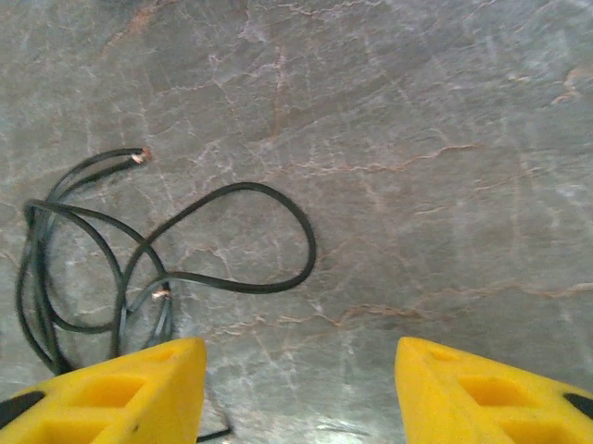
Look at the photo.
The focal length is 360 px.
Who's closer to the camera, the surface at <30, 63> or the surface at <470, 36>? Answer in a sentence.
Of the surface at <30, 63> and the surface at <470, 36>, nearest the camera position is the surface at <470, 36>.

The surface at <102, 144> or the surface at <338, 109>: which one is nearer the camera? Answer in a sentence.
Between the surface at <102, 144> and the surface at <338, 109>, the one that comes first in depth is the surface at <338, 109>.

i need the depth for the surface at <493, 127>
Answer in inches. Roughly is fine. Answer in a sentence.
The surface at <493, 127> lies at roughly 5 inches from the camera.

The surface at <287, 194> vs the surface at <547, 344>, which is nearer the lens? Answer in a sentence.
Looking at the surface at <287, 194> and the surface at <547, 344>, what sits nearer the lens is the surface at <547, 344>.

Based on this photo, what's the distance between the surface at <493, 127> and the surface at <102, 144>, in inches? Roughly is fine. Answer in a sentence.
Going straight from the surface at <493, 127> to the surface at <102, 144> covers 7 inches.

